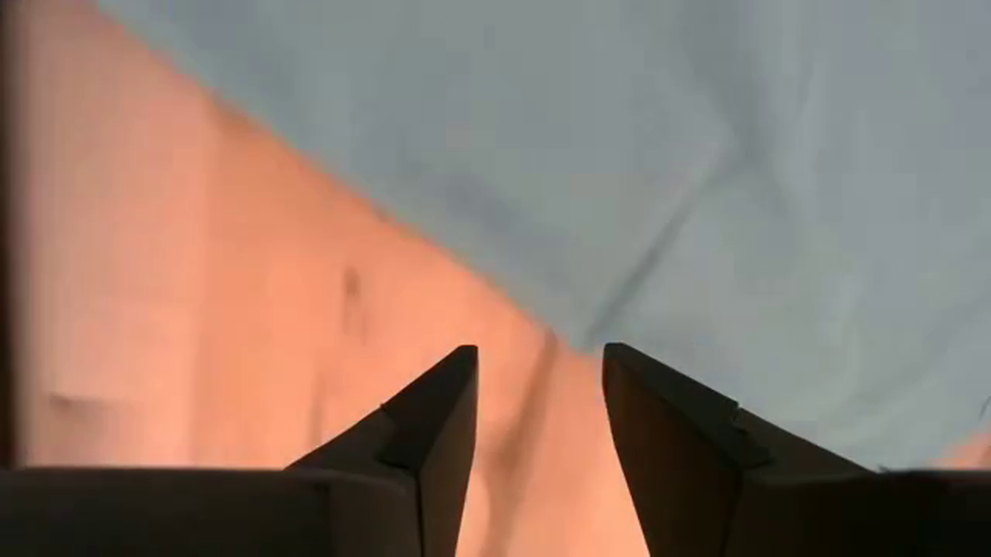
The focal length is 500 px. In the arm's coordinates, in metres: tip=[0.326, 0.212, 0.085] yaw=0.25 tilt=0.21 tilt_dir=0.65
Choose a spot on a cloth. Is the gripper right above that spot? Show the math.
Cloth: at (697, 164)
Spot straight below the gripper: (482, 275)
Gap right in the picture ≈ 0.085 m
Gap up in the picture ≈ 0.040 m
Picture right, in the arm's axes = (cos(yaw), sin(yaw)) = (cos(0.25), sin(0.25)) = (0.969, 0.247)
Picture up, in the arm's axes = (-sin(yaw), cos(yaw)) = (-0.247, 0.969)
Move = gap right × picture right + gap up × picture up = 0.085 × (0.969, 0.247) + 0.040 × (-0.247, 0.969) = (0.072, 0.060) m
Target = tip + move = (0.326, 0.212) + (0.072, 0.060) = (0.398, 0.272) m
Distance to move = √(0.072² + 0.060²) = 0.094 m
Lined up (within 0.02 m)? 0.094 ≥ 0.02, so no
